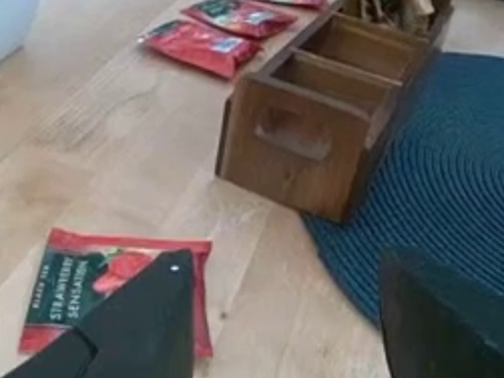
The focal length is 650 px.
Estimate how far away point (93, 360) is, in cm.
6.7
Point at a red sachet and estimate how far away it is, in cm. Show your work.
Position in the image: (187, 41)
Edge pixels: (153, 29), (246, 62)
Apparent span = √((246 − 153)² + (62 − 29)²) = 99 px
Real span ≈ 7.5 cm
Distance from the camera = focal length × real span ÷ apparent span = 650 × 7.5 ÷ 99 = 49.2 cm
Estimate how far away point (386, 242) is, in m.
0.34
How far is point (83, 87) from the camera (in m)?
0.42
